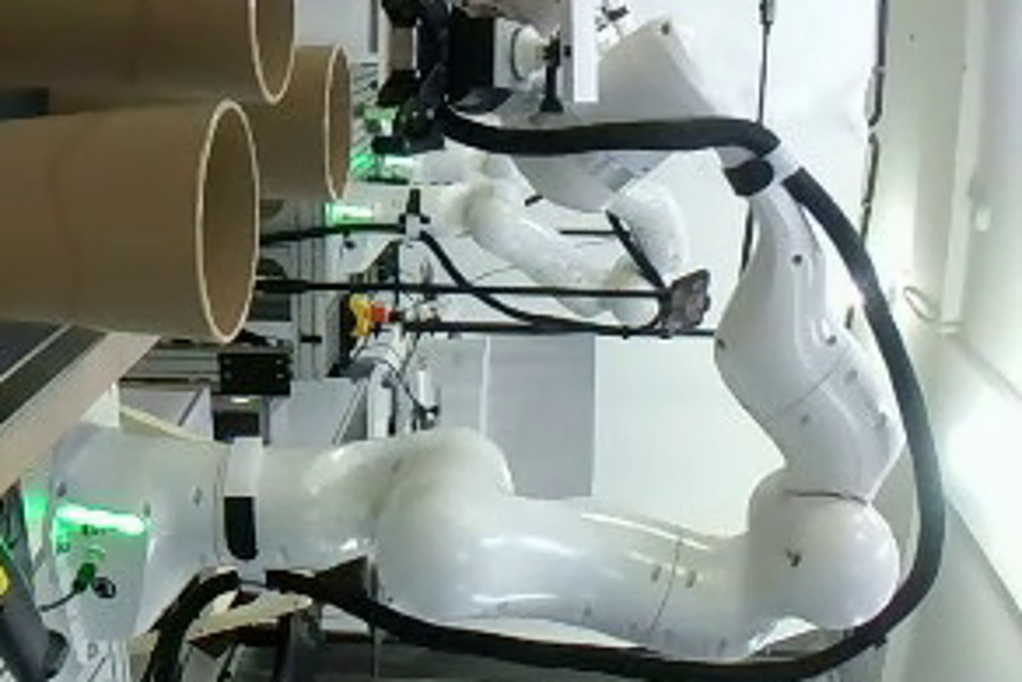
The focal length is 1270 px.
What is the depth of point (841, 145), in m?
4.211
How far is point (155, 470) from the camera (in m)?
1.025
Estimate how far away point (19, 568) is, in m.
0.897
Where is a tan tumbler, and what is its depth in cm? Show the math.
Location: (99, 218)
Opposite edges: (36, 120), (36, 320)
Size in the image = 320 - 120 = 200 px
Physical size ≈ 6.9 cm
Distance from the camera = focal length · physical size / size in the image = 1270 · 6.9 / 200 = 43.8 cm
